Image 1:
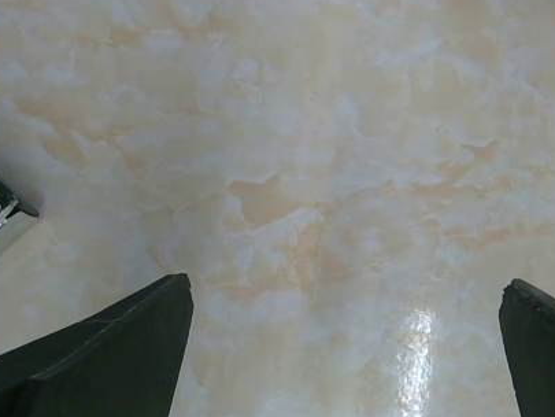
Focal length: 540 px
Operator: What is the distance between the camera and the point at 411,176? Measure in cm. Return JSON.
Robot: {"estimate_cm": 33.1}
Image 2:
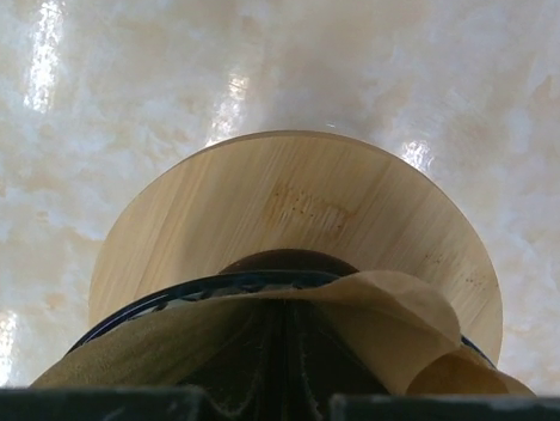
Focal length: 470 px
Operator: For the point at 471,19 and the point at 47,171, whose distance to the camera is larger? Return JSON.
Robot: {"estimate": "point at 47,171"}
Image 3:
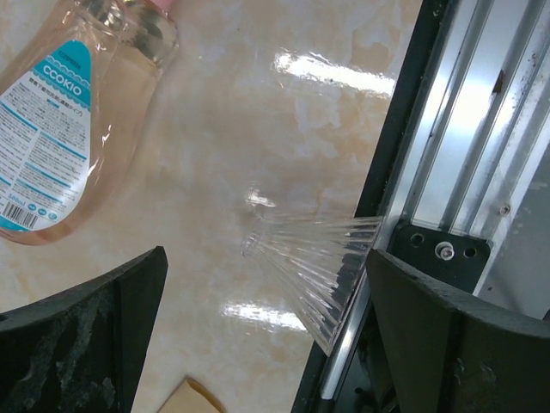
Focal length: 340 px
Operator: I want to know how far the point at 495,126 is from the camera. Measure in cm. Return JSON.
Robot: {"estimate_cm": 22.3}
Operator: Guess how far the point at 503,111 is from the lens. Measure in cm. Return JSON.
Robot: {"estimate_cm": 22.0}
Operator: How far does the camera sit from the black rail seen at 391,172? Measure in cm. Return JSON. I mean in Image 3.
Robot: {"estimate_cm": 24.6}
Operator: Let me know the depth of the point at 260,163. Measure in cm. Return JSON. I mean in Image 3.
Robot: {"estimate_cm": 24.0}
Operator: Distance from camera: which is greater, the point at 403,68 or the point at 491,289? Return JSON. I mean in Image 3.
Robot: {"estimate": "point at 491,289"}
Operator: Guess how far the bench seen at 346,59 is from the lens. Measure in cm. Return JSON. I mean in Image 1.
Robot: {"estimate_cm": 33.7}
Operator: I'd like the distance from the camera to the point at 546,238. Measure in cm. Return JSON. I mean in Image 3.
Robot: {"estimate_cm": 24.5}
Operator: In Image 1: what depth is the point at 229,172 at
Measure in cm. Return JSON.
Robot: {"estimate_cm": 31.8}
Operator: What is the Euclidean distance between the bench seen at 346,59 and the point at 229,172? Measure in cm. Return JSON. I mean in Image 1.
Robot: {"estimate_cm": 10.3}
